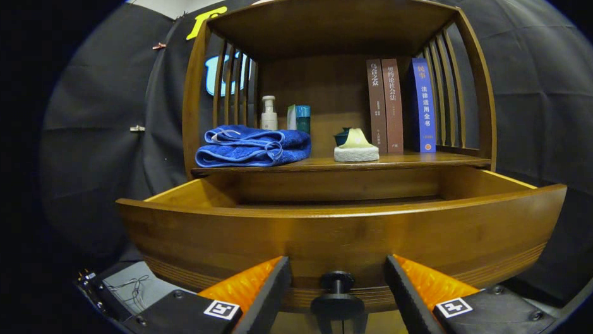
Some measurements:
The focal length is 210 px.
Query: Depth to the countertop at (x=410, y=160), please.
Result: 27.5 cm
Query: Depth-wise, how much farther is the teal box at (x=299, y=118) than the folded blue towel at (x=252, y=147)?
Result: 19.1 cm
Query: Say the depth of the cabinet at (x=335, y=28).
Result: 39.5 cm
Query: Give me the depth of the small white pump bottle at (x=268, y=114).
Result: 53.1 cm
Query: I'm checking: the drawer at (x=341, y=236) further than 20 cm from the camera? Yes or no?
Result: No
